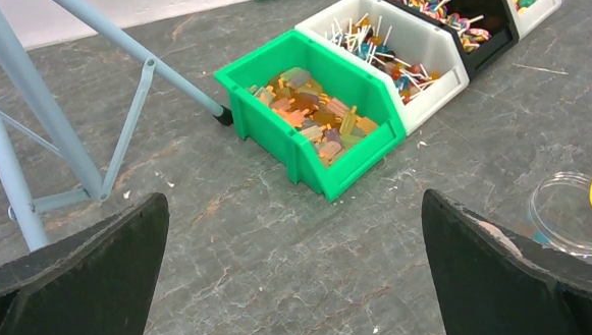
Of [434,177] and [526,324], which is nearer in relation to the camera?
[526,324]

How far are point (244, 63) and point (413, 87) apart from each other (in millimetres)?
210

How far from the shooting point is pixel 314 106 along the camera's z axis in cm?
51.3

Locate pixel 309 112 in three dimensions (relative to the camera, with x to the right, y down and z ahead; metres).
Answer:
(0.015, -0.065, 0.514)

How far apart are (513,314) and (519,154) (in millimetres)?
454

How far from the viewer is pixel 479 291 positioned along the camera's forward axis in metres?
0.102

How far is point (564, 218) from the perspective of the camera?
1.432ft

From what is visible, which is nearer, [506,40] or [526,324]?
[526,324]

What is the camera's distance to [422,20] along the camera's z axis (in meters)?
0.518

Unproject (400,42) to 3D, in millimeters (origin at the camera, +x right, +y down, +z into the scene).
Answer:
(134, -160, 555)

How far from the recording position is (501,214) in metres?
0.443

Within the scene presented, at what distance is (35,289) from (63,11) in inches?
27.29

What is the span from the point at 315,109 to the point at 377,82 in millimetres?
87

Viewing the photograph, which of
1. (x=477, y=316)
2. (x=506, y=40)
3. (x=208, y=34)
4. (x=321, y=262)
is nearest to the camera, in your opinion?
(x=477, y=316)

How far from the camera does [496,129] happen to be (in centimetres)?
51.3

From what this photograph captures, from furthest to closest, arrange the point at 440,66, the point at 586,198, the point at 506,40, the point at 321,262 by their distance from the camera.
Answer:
the point at 506,40 → the point at 440,66 → the point at 586,198 → the point at 321,262

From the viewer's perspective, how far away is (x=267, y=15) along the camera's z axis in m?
0.672

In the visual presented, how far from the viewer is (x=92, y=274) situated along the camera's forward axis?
0.308 ft

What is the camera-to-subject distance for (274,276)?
16.27 inches

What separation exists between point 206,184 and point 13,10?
42.4 centimetres

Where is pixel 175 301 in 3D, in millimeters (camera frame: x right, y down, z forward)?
(-108, 121, 402)

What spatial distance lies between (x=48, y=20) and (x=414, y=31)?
1.747ft

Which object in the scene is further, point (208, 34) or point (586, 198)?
point (208, 34)
